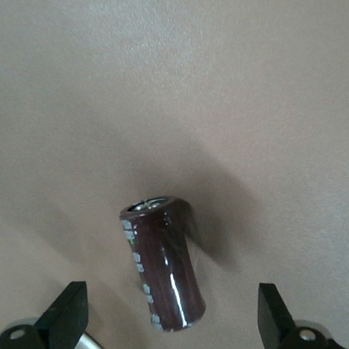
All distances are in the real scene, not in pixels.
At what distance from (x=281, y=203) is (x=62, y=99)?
127 mm

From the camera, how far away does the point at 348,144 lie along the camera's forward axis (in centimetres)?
16.0

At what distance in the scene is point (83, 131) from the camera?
17.6cm

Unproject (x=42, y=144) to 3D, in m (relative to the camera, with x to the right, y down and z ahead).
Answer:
(-0.071, -0.016, 0.180)

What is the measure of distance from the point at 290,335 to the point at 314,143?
0.312 ft

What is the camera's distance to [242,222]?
6.83 inches

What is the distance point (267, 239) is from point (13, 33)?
0.559 feet

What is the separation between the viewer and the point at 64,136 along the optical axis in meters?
0.178

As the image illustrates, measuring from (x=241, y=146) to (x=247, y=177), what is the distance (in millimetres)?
16

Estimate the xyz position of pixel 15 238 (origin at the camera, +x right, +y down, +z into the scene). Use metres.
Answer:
(-0.091, 0.036, 0.192)

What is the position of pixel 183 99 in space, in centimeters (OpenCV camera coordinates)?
(0.5, -3.8, 16.7)

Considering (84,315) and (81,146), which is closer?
(84,315)

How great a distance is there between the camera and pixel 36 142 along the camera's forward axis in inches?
7.11

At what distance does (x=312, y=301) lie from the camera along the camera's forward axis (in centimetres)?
17.5

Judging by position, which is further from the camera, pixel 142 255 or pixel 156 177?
pixel 156 177

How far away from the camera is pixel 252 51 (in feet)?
0.522

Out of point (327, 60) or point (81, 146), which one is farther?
point (81, 146)

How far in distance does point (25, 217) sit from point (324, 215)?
16.4cm

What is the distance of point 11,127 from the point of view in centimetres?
18.1

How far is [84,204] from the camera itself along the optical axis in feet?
0.601

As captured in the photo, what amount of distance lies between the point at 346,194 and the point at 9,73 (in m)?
0.187
